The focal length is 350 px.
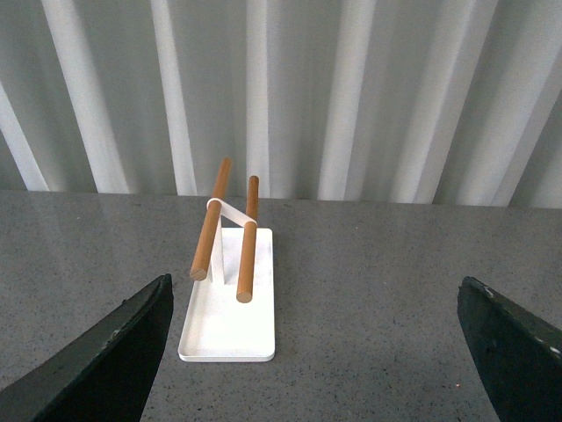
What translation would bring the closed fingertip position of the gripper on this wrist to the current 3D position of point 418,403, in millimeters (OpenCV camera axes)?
(132, 170, 254)

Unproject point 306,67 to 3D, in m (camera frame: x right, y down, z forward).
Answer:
(0.043, -0.248, 0.582)

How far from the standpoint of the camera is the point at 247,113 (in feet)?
2.029

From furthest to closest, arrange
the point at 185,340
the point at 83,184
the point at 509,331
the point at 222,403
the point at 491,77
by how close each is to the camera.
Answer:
1. the point at 83,184
2. the point at 491,77
3. the point at 185,340
4. the point at 222,403
5. the point at 509,331

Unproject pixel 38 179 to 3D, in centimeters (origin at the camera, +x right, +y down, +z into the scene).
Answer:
(-46.9, -7.0, 67.1)

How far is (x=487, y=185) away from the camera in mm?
696

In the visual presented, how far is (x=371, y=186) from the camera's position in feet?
2.353

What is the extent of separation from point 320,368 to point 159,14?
530 millimetres

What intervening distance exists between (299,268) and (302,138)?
257 millimetres

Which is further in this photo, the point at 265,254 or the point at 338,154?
the point at 338,154

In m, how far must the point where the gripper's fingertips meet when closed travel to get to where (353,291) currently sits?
0.407

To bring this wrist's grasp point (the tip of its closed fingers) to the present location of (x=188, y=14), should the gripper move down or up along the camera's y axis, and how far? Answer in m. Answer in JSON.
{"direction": "up", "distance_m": 0.324}

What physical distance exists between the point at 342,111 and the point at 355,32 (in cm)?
12.3

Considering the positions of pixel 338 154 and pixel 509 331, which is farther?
pixel 338 154

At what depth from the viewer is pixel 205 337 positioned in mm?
410

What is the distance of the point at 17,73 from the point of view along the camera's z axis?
0.571 m

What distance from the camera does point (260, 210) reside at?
66.7 centimetres

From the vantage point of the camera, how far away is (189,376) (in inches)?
14.60

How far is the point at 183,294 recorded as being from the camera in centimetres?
46.7

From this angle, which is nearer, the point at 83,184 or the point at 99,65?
the point at 99,65

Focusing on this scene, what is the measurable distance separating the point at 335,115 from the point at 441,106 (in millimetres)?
181

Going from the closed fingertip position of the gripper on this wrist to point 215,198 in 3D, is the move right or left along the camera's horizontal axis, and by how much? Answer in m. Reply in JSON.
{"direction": "left", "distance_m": 0.081}

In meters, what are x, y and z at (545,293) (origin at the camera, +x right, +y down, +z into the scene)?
(0.385, 0.112, 0.504)

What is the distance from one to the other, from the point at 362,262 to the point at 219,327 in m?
0.243

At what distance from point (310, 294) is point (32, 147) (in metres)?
0.560

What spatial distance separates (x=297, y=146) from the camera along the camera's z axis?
65.9 centimetres

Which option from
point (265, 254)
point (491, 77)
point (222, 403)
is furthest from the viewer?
point (491, 77)
